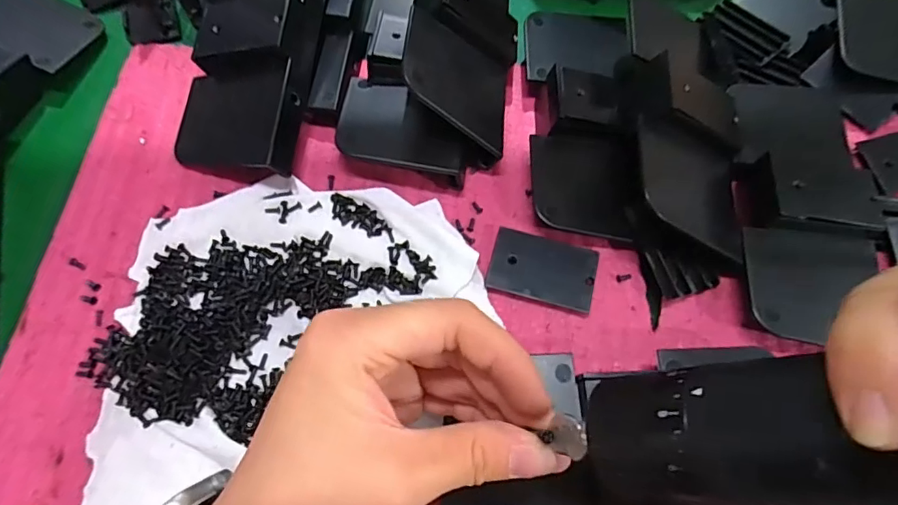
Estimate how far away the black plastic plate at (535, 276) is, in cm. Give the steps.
Endpoints: (491, 256), (594, 283)
Actual size ~ 5.7 cm
Apparent size = sqrt((594 - 491)**2 + (283 - 256)**2) = 106 px
Focal length ~ 540 px
Distance from the camera = focal length * actual size / apparent size = 540 * 5.7 / 106 = 29.0 cm
